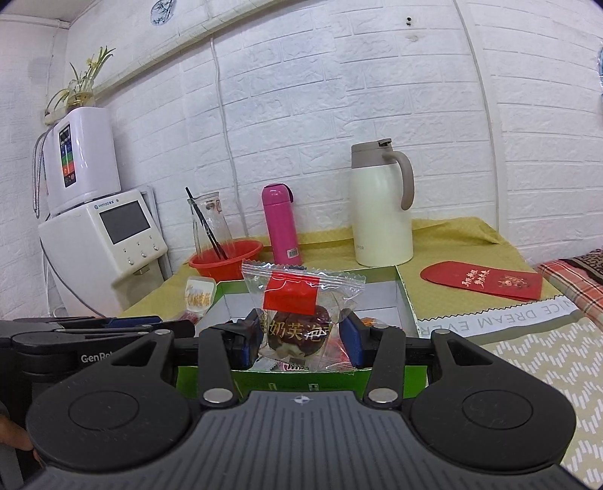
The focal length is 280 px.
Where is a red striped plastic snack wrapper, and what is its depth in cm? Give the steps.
Pixel: (302, 302)
Edges: (291, 364), (304, 267)
Apparent span = sqrt((304 - 291)^2 + (364 - 267)^2) = 98 px
Physical span ≈ 4.7 cm
Depth = focal length * physical span / apparent span = 280 * 4.7 / 98 = 13.4 cm
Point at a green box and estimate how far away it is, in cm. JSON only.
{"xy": [384, 300], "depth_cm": 39.7}
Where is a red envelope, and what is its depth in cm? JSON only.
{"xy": [522, 286], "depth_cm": 34.6}
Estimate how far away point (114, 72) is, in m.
0.673
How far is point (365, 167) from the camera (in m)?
0.535
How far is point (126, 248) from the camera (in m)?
0.645
